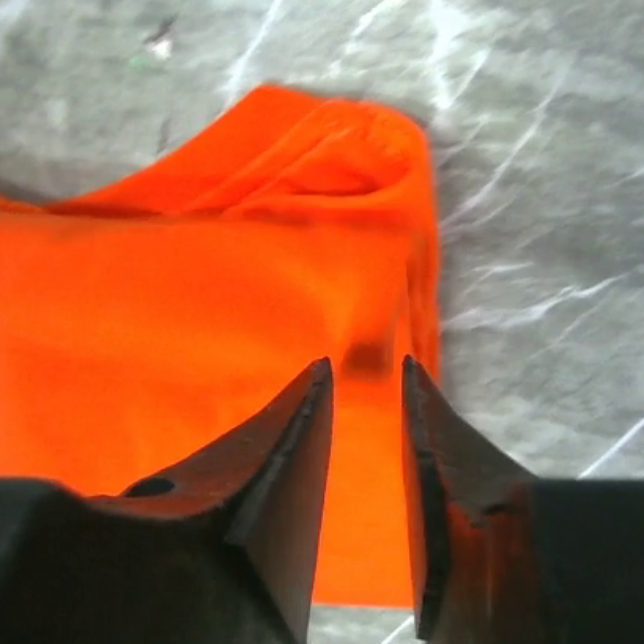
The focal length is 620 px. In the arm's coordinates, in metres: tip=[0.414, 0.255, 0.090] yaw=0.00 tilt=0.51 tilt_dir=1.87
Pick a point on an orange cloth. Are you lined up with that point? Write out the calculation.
Orange cloth: at (82, 340)
Spot straight below the gripper: (398, 296)
Error right in the image ≈ -0.113 m
Error up in the image ≈ -0.023 m
Image right, in the arm's axes = (cos(yaw), sin(yaw)) = (cos(0.00), sin(0.00)) = (1.000, 0.000)
Image up, in the arm's axes = (-sin(yaw), cos(yaw)) = (0.000, 1.000)
Move = error right × image right + error up × image up = -0.113 × (1.000, 0.000) + (-0.023) × (0.000, 1.000) = (-0.113, -0.023) m
Goal = tip + move = (0.414, 0.255) + (-0.113, -0.023) = (0.301, 0.232) m
Distance to move = √((-0.113)² + (-0.023)²) = 0.115 m
Lined up (within 0.02 m)? 0.115 ≥ 0.02, so no
